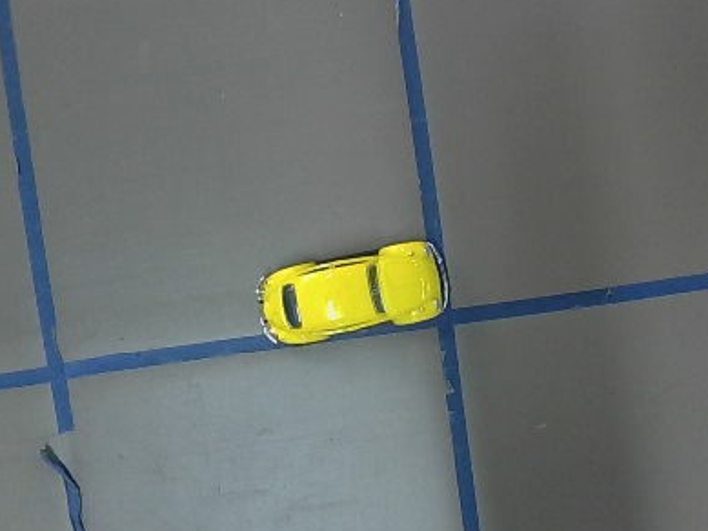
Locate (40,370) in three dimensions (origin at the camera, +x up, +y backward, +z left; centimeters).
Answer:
(-6.5, -53.0, 19.2)

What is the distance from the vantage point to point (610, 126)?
1.649ft

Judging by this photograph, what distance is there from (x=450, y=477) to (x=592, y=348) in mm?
118

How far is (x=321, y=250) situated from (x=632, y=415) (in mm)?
216

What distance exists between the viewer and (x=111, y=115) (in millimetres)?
524

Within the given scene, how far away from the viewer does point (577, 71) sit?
0.503 m

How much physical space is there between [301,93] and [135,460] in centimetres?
24.8

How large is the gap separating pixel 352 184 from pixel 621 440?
22.8 centimetres

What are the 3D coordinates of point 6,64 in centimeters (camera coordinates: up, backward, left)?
(12.2, -52.8, 21.0)

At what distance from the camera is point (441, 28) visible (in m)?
0.509

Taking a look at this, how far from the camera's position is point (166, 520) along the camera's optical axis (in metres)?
0.526

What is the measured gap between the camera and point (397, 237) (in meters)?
0.515

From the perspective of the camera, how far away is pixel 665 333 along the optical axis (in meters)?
0.502

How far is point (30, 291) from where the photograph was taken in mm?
530

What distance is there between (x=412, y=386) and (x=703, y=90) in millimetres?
252

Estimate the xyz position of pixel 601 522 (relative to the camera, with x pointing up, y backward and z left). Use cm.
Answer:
(-15.9, -50.6, -15.2)

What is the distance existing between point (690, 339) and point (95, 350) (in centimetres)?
36.5

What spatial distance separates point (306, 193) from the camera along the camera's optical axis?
518 mm
